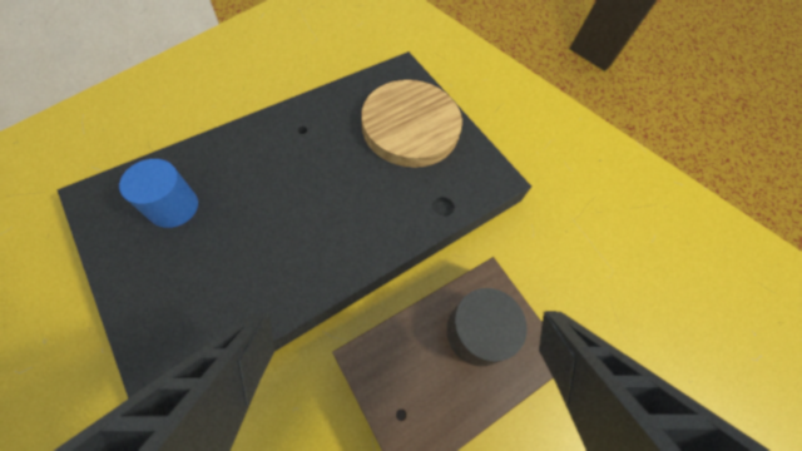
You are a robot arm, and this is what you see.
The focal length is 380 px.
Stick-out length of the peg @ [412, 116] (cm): 0.8
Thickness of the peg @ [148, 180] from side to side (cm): 2.2
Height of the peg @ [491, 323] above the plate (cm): 1.8
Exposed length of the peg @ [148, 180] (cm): 2.2
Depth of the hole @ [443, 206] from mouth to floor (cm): 0.4
